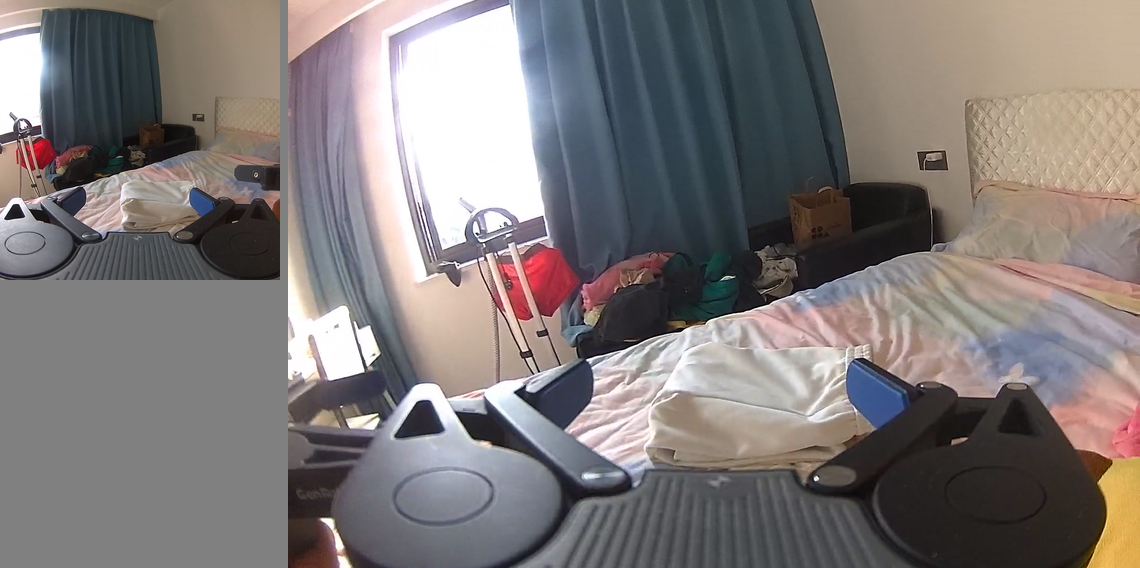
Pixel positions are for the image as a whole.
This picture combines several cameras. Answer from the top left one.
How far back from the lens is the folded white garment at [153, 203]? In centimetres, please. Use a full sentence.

The folded white garment at [153, 203] lies at roughly 57.8 centimetres from the camera.

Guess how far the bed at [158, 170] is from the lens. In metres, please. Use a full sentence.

The bed at [158, 170] has a depth from the camera of 0.966 metres.

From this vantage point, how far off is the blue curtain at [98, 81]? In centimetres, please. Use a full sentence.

Seen from the camera, the blue curtain at [98, 81] lies at a depth of 178.1 centimetres.

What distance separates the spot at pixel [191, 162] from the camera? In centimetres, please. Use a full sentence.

The z-distance from the camera to the spot at pixel [191, 162] is 103.8 centimetres.

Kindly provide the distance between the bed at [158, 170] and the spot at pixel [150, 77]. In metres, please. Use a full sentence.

In the real scene, the bed at [158, 170] and the spot at pixel [150, 77] are separated by 1.606 metres, point to point.

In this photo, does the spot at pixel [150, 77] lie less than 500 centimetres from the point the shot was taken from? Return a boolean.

true

